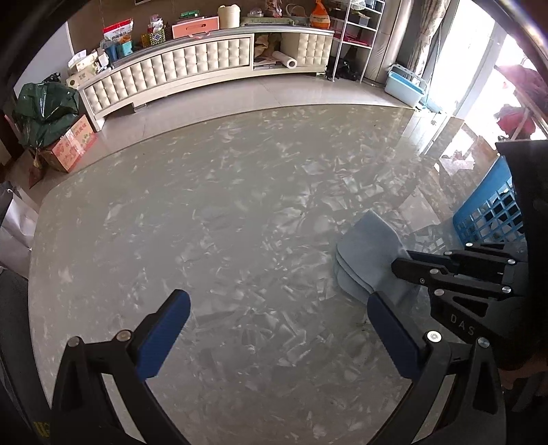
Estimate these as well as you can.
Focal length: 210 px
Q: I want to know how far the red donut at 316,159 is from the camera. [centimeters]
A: No red donut in view
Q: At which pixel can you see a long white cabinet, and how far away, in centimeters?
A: 205,68, 92.6cm
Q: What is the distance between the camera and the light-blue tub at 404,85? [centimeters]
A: 114.3cm
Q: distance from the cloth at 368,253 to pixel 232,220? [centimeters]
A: 12.6cm
